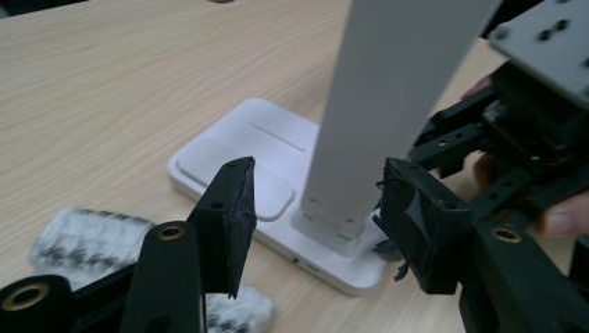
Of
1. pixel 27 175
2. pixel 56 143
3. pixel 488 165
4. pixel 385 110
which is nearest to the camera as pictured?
pixel 385 110

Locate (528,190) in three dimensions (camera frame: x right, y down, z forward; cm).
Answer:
(12.4, 1.3, 15.9)

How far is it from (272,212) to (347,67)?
0.394 ft

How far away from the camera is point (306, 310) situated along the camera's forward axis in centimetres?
18.5

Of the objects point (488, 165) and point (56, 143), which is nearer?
point (488, 165)

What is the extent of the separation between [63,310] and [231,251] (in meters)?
0.034

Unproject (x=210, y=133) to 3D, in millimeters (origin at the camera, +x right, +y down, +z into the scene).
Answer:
(-68, -27, 245)

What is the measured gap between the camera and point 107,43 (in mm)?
345

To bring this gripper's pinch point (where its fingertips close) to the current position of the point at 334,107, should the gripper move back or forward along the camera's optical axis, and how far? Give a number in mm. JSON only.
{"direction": "forward", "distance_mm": 20}

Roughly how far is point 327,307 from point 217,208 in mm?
141

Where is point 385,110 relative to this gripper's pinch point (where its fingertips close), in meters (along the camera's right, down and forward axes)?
(0.028, -0.031, 0.009)

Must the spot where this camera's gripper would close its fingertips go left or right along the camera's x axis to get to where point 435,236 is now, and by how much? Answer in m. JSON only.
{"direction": "right", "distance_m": 0.025}

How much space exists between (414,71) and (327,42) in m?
0.327

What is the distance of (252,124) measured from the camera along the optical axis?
10.38 inches

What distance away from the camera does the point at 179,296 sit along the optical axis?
0.052 m

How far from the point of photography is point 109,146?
0.249 metres

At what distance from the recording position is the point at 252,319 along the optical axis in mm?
165

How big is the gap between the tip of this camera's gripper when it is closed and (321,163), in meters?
0.045

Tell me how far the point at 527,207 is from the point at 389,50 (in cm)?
11.2

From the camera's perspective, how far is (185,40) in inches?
14.44

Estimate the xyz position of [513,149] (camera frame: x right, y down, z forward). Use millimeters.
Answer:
(120, -10, 164)

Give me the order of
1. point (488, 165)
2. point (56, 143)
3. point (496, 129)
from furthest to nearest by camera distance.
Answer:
1. point (56, 143)
2. point (488, 165)
3. point (496, 129)

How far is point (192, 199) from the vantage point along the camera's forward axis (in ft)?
0.742

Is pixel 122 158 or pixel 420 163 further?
pixel 122 158

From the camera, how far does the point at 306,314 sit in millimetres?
183

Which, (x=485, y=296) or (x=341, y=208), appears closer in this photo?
(x=485, y=296)

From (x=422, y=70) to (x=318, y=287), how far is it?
14.6 centimetres
